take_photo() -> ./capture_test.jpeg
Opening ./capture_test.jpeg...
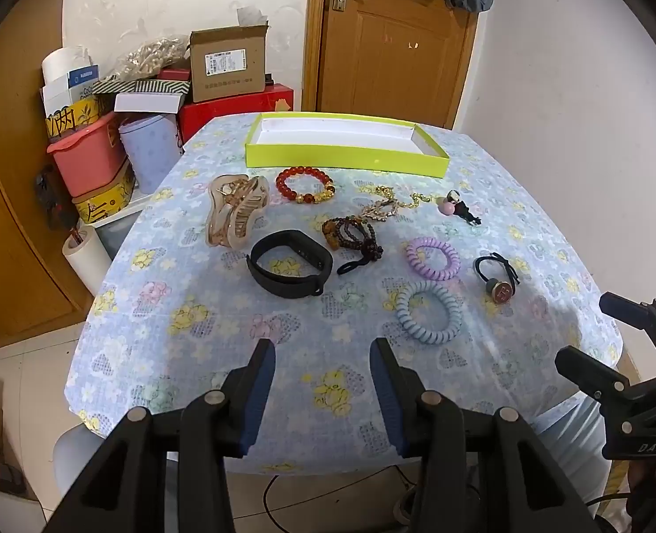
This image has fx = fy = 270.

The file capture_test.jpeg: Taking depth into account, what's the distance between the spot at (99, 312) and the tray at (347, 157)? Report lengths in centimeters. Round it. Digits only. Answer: 32
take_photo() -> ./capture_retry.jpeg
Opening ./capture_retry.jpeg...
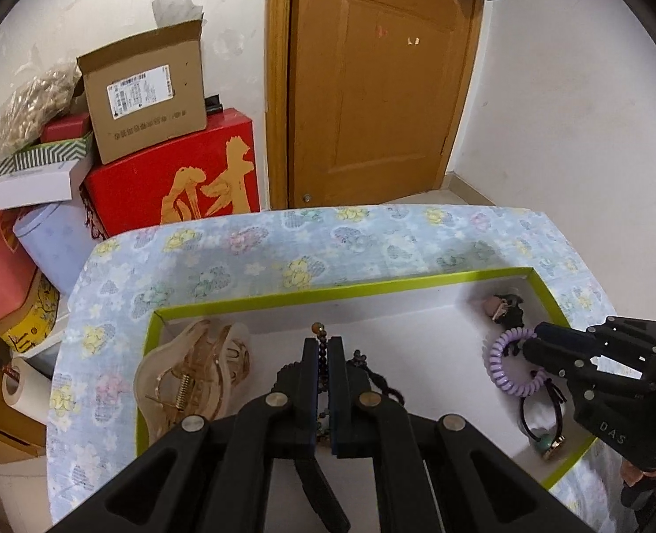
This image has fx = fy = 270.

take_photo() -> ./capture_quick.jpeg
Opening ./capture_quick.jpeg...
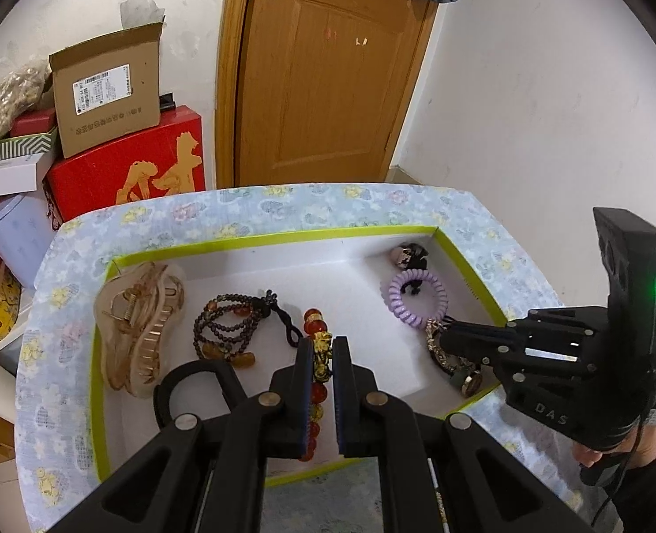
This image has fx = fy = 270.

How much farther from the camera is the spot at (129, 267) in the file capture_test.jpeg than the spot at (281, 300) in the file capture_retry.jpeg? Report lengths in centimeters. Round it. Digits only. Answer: 5
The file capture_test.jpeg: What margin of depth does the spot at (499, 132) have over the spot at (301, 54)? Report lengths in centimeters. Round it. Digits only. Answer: 30
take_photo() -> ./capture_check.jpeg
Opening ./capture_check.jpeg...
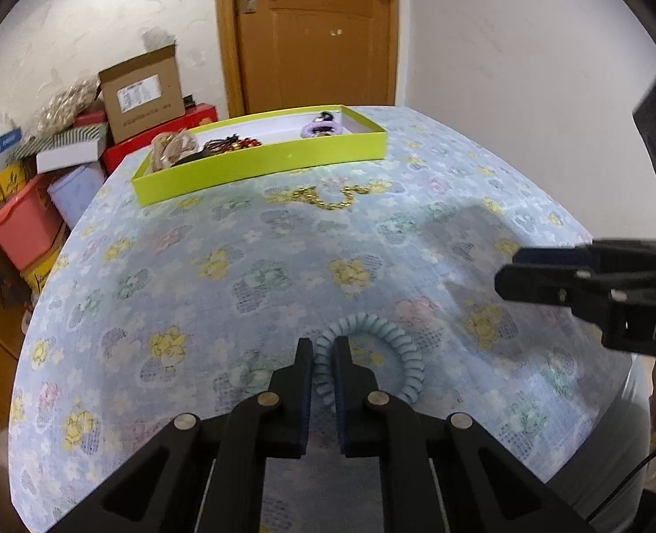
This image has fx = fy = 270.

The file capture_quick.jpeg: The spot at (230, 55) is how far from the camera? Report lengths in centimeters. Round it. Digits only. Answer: 55
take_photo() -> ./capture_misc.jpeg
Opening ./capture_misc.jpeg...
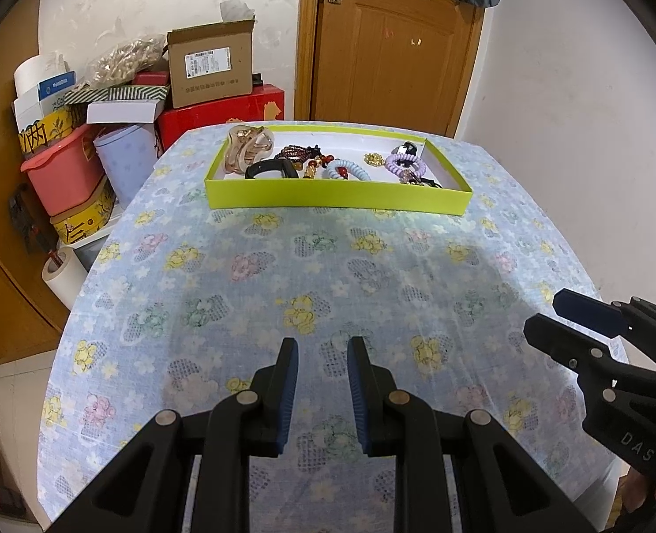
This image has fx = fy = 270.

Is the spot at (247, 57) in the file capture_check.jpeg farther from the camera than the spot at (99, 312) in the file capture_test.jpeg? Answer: Yes.
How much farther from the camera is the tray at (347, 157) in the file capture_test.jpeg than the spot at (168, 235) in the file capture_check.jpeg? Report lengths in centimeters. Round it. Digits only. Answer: 13
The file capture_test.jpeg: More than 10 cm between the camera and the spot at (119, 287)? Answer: Yes.
